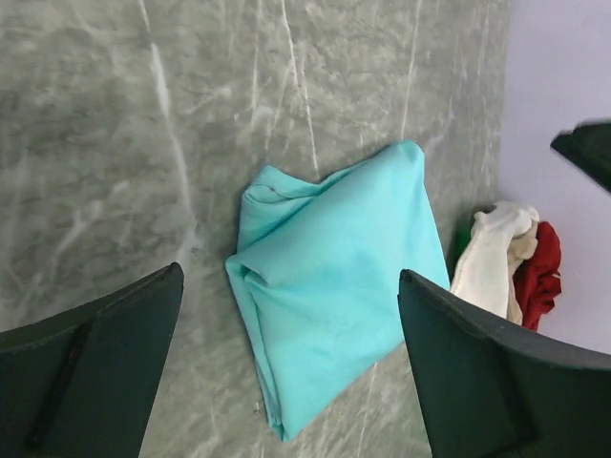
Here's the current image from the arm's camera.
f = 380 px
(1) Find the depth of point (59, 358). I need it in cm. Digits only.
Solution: 8
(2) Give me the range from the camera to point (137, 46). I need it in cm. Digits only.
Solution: 17
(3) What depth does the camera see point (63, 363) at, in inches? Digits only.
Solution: 3
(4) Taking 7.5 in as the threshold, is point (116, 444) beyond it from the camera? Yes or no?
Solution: no
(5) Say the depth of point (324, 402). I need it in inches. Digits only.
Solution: 11
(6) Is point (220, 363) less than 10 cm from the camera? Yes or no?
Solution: no
